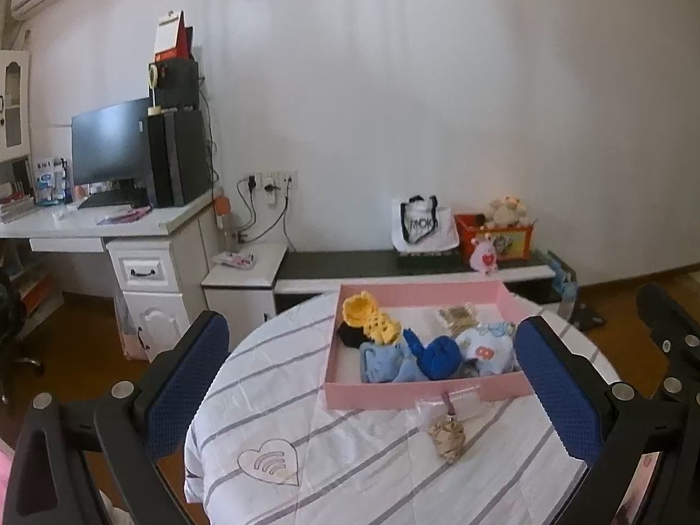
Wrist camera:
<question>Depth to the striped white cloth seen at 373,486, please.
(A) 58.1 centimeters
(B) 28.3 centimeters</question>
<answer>(B)</answer>
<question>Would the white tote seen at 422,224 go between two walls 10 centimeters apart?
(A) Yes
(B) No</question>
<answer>(B)</answer>
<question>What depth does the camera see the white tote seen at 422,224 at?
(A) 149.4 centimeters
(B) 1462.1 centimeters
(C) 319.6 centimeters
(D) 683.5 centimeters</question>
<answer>(A)</answer>
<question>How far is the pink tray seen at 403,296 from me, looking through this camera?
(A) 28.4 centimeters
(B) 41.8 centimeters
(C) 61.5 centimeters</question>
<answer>(C)</answer>
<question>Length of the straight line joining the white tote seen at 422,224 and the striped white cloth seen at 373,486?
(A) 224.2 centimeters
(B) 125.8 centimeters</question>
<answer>(B)</answer>
